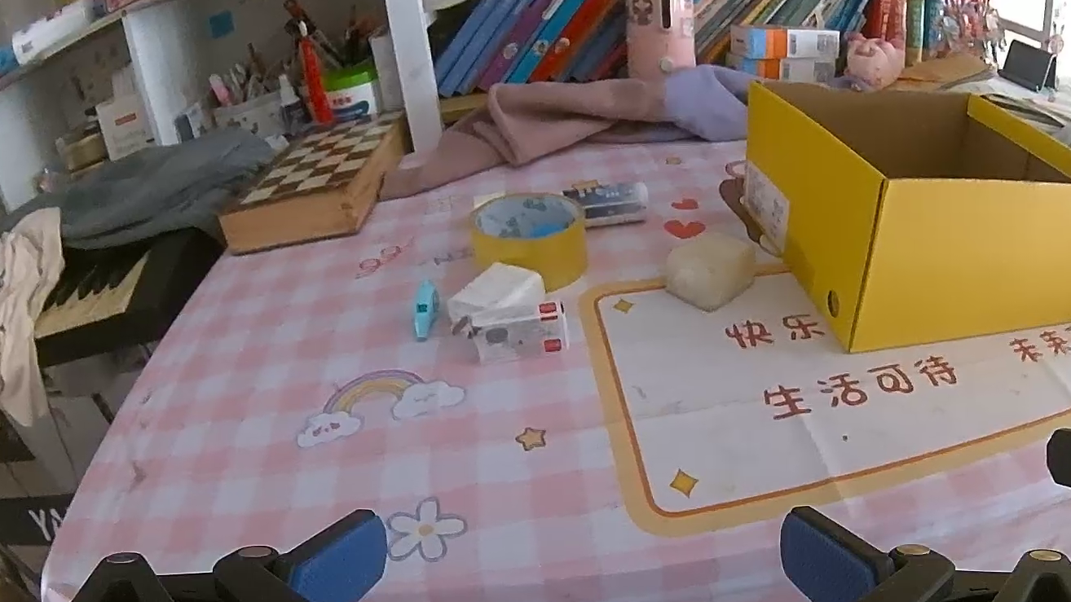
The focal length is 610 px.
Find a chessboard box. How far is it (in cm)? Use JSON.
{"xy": [315, 186], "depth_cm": 52.6}
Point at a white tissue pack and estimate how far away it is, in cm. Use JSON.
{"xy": [496, 294], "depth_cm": 39.2}
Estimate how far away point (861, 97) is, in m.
0.457
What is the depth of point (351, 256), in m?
0.510
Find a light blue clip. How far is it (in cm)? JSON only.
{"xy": [425, 309], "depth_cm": 40.8}
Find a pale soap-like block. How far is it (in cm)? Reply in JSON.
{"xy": [711, 270], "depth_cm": 40.1}
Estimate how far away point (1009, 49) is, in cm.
66.3
